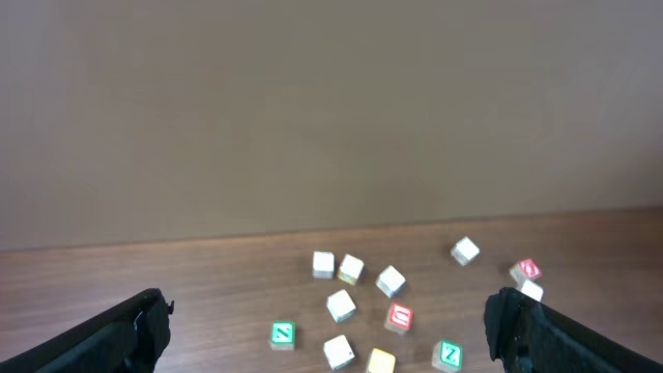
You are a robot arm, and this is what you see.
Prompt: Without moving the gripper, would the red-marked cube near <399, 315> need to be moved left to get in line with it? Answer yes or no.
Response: Yes.

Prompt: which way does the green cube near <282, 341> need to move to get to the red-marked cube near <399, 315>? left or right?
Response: Right.

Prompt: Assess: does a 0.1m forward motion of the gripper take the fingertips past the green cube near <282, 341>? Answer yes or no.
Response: No.

